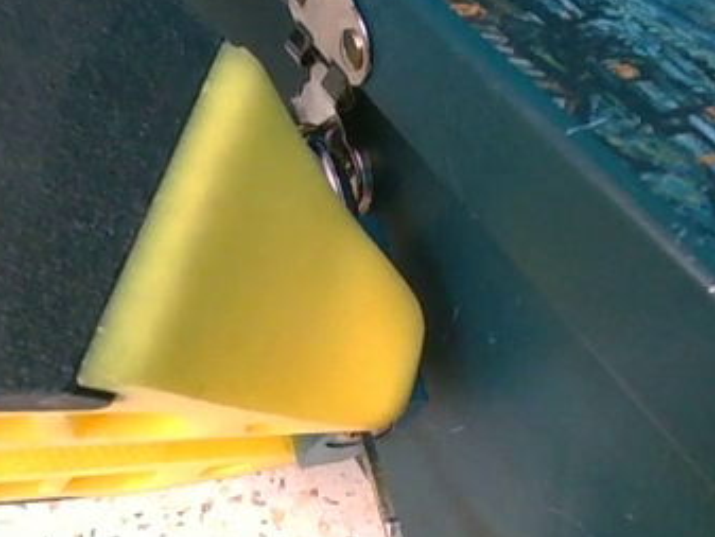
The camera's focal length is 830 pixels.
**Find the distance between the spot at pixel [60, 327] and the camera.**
66 millimeters

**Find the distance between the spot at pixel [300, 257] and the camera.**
82 millimeters

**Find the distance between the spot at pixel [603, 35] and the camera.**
92 millimeters

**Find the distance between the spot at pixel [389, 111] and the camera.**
101 millimeters

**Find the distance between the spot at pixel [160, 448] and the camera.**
99 millimeters

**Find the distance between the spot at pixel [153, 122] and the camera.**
74 millimeters

